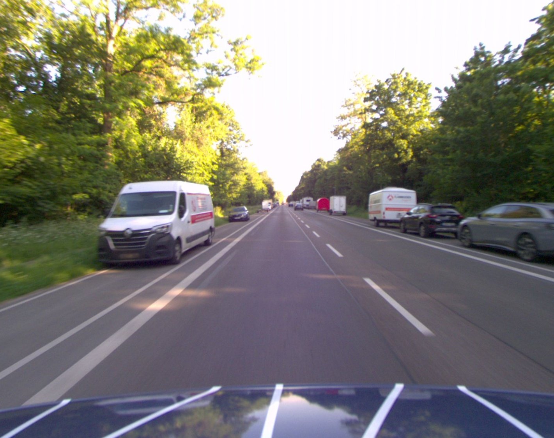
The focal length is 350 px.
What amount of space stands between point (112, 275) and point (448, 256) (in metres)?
9.49

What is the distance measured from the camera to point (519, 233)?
929cm

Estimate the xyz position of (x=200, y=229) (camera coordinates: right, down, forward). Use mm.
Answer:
(-2619, 363, 12384)

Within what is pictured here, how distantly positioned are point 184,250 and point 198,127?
127 feet

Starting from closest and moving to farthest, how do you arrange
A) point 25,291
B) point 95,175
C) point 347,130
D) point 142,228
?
point 25,291
point 142,228
point 95,175
point 347,130

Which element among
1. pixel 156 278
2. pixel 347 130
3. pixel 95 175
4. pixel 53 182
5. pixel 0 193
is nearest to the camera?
pixel 156 278

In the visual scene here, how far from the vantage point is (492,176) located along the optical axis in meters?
22.8

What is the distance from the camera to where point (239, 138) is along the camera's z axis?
216 feet

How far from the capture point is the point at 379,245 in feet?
43.6

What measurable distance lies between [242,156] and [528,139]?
51373 mm

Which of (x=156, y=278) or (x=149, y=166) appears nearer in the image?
(x=156, y=278)

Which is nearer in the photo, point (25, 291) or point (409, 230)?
point (25, 291)

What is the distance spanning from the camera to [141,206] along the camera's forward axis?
10.9 meters

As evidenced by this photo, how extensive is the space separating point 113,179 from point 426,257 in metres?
18.7

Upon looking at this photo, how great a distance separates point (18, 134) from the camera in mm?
15120

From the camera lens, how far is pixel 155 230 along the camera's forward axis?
9021 millimetres

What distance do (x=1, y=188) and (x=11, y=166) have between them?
2.12m

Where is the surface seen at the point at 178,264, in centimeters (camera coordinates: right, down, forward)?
(-263, 121, 960)

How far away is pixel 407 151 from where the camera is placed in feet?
146

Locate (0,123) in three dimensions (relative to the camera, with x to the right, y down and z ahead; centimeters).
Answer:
(-997, -347, 1280)

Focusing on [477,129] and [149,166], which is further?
[149,166]

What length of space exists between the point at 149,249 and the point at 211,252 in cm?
381

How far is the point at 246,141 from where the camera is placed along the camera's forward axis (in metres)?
65.4
